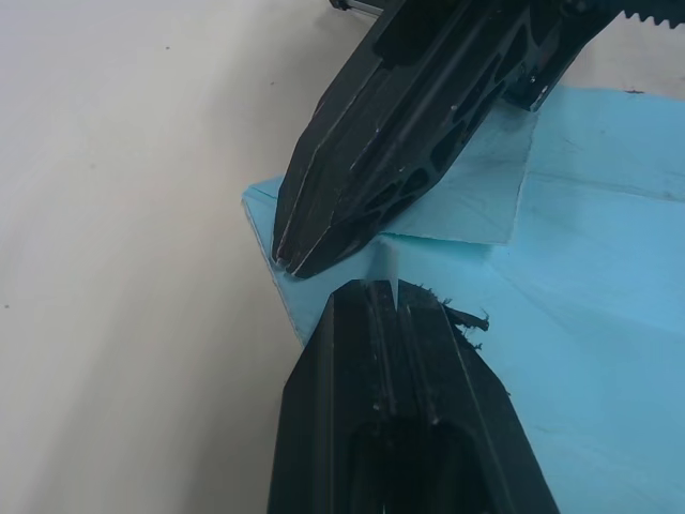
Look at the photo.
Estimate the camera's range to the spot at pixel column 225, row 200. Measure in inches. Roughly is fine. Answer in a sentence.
Looking through the camera, the spot at pixel column 225, row 200 is about 4 in away.
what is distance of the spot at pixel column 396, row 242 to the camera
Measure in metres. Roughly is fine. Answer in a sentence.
In camera coordinates, the spot at pixel column 396, row 242 has a depth of 0.10 m.
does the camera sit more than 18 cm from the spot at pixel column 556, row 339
no
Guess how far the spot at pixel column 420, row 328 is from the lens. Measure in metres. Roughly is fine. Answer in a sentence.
The distance between the lens and the spot at pixel column 420, row 328 is 0.07 m.
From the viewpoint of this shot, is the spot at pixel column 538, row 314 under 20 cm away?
yes
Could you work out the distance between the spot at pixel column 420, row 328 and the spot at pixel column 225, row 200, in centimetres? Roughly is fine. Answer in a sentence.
Going straight from the spot at pixel column 420, row 328 to the spot at pixel column 225, row 200 covers 7 cm.
